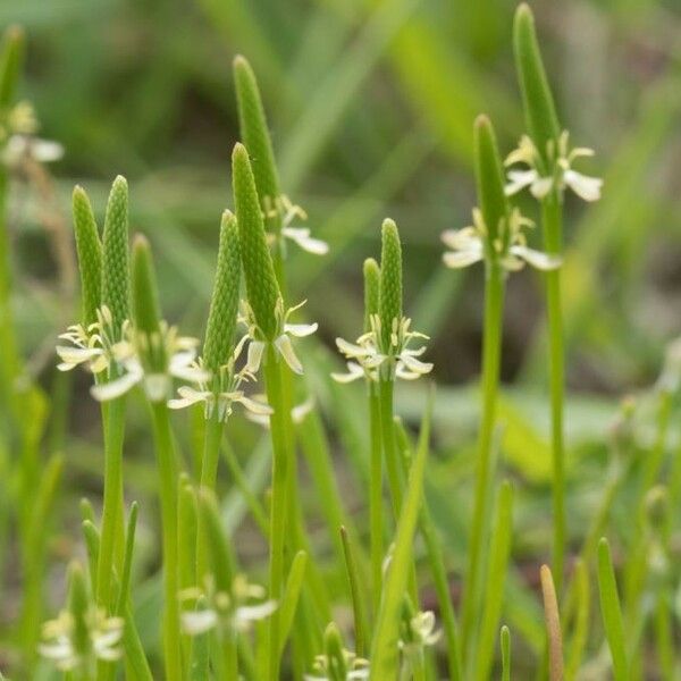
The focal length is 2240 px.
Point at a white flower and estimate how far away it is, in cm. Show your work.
Location: (499, 247)
Edge pixels: (443, 240), (560, 258)
Size in pixels = √((560 − 443)² + (258 − 240)²) = 118 px
Real size ≈ 1.3 cm
Depth = focal length × real size ÷ size in pixels = 2240 × 1.3 ÷ 118 = 24.7 cm
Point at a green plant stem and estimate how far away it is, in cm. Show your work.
Location: (555, 373)
Edge pixels: (552, 193), (558, 591)
Size in pixels = √((558 − 552)² + (591 − 193)²) = 398 px
Real size ≈ 4.6 cm
Depth = focal length × real size ÷ size in pixels = 2240 × 4.6 ÷ 398 = 25.9 cm
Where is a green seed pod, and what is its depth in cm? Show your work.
Location: (254, 244)
Edge pixels: (236, 144), (270, 339)
Size in pixels = √((270 − 236)² + (339 − 144)²) = 198 px
Real size ≈ 1.9 cm
Depth = focal length × real size ÷ size in pixels = 2240 × 1.9 ÷ 198 = 21.5 cm
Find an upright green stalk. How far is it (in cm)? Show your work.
Location: (488, 367)
Edge pixels: (465, 653), (488, 122)
Size in pixels = √((488 − 465)² + (653 − 122)²) = 531 px
Real size ≈ 6.0 cm
Depth = focal length × real size ÷ size in pixels = 2240 × 6.0 ÷ 531 = 25.3 cm
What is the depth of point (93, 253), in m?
0.23
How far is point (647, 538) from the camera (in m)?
0.29
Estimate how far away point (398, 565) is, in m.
0.22
